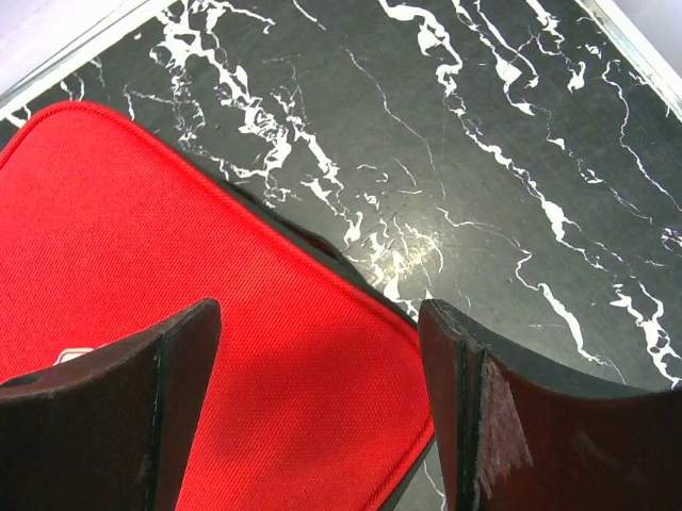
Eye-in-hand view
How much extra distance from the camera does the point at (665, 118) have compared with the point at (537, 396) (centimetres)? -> 22.3 centimeters
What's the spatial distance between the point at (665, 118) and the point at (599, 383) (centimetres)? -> 30.3 centimeters
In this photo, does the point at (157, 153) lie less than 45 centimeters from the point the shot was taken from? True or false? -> true
